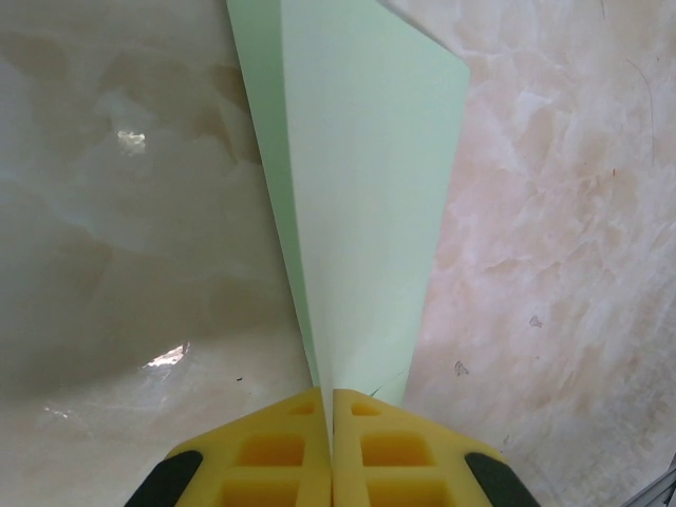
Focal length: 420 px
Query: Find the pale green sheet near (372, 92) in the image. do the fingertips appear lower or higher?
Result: lower
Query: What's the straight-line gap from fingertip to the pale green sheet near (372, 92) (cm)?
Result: 8.1 centimeters
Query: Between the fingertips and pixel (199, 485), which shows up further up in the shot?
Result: the fingertips
